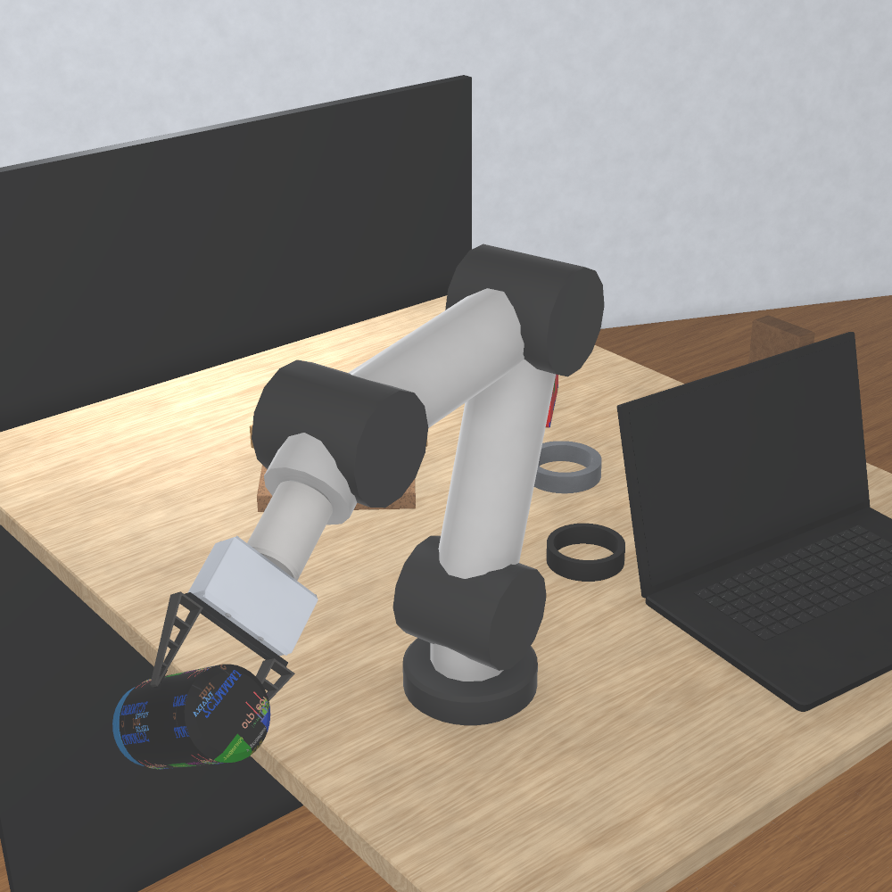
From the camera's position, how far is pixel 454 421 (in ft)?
6.707

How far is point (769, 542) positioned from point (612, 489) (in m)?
0.233

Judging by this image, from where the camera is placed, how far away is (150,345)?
213.2 cm

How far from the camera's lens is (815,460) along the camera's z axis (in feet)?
5.703

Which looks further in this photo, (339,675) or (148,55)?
(148,55)

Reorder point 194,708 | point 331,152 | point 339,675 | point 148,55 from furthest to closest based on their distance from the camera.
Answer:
point 148,55 > point 331,152 > point 339,675 > point 194,708

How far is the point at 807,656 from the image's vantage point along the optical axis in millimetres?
1522

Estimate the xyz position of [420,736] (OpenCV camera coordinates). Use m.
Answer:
(-0.025, 0.283, 1.430)

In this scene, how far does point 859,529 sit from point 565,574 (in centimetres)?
36.5

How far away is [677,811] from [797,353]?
60.6 centimetres

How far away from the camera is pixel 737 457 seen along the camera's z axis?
1.670 meters

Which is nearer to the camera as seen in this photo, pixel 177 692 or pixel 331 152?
pixel 177 692

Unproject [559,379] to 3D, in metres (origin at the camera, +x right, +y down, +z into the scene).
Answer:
(0.168, -0.098, 2.166)

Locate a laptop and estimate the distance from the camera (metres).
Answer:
(765, 521), 1.707 metres

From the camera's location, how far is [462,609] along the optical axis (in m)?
1.398

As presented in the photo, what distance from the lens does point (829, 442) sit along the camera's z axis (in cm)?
174.6

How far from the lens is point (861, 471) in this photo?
1.782 meters

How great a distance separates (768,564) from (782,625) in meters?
0.126
